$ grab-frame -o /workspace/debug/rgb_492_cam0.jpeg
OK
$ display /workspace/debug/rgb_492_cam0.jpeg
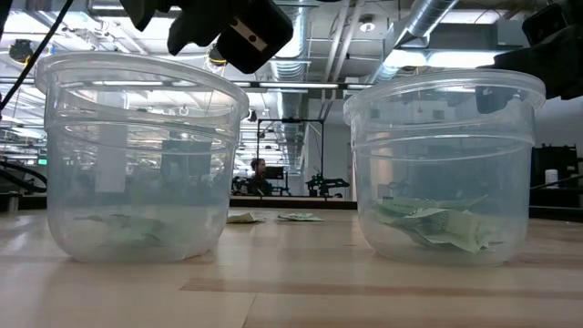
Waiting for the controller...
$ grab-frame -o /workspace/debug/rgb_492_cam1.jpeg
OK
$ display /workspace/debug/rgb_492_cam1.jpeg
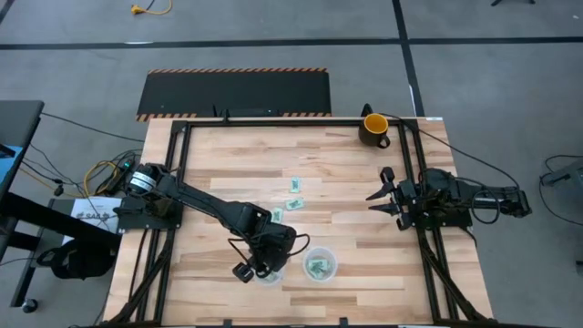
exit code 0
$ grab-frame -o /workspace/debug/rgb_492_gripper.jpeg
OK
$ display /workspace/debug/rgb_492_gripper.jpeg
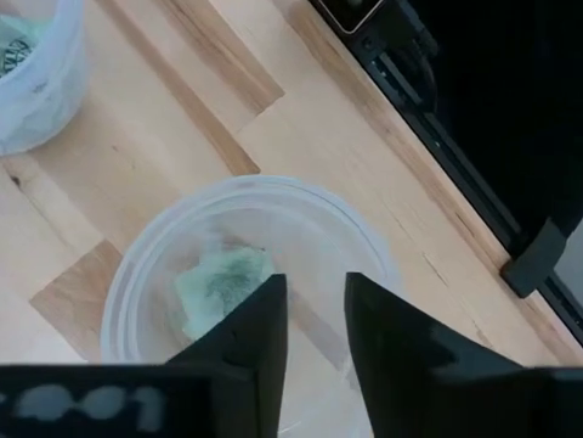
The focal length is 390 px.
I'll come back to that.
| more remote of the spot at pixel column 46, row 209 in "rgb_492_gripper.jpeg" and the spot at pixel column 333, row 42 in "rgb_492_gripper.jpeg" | The spot at pixel column 333, row 42 in "rgb_492_gripper.jpeg". |
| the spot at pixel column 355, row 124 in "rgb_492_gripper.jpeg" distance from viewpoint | 25.1 centimeters. |
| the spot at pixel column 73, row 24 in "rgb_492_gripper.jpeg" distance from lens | 12.8 centimeters. |
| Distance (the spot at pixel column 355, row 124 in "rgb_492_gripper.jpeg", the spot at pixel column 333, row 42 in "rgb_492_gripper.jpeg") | 5.5 centimeters. |
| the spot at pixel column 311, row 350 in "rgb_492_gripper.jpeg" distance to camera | 22.6 centimeters. |
